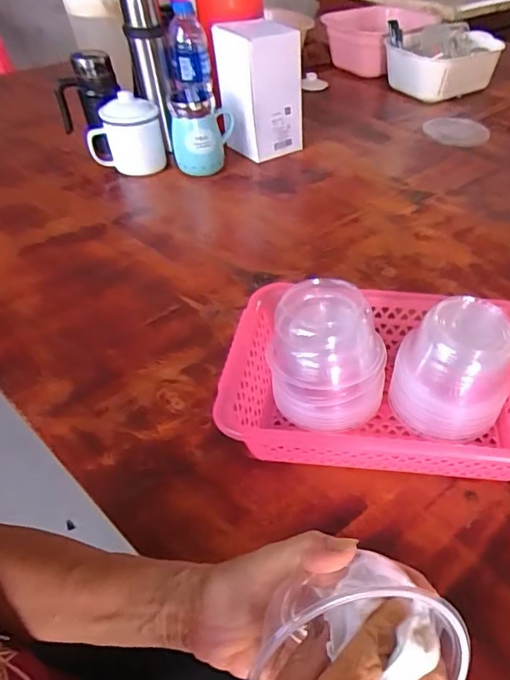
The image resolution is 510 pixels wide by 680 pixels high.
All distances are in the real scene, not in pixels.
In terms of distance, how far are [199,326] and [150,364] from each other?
3.21 inches

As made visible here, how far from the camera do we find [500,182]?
917mm

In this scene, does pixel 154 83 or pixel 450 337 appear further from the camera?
pixel 154 83

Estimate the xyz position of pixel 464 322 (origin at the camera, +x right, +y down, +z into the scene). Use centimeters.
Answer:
(19.7, -1.6, 45.8)

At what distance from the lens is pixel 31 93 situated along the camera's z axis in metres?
1.327

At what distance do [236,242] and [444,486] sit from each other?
503 mm

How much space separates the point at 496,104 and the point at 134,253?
1038mm

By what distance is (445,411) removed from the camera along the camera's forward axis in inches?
18.63

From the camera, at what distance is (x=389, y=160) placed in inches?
39.91

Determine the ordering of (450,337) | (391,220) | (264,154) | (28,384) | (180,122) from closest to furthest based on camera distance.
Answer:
(450,337) < (28,384) < (391,220) < (180,122) < (264,154)

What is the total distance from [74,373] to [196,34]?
658 millimetres

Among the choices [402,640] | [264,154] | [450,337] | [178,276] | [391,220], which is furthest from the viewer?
[264,154]

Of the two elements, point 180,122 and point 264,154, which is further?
point 264,154

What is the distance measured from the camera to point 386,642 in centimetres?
23.9

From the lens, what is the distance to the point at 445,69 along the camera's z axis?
4.026 ft

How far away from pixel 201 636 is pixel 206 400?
11.74 inches

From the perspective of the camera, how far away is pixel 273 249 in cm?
80.0

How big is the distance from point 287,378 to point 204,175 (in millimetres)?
604

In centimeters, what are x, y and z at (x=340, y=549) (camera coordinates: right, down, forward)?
(4.6, 11.1, 25.9)

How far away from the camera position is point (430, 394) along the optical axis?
48.1cm

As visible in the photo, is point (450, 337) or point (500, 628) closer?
point (500, 628)

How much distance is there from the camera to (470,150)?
1.087 m

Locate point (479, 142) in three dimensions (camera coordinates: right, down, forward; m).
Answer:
(0.500, -0.432, 1.109)
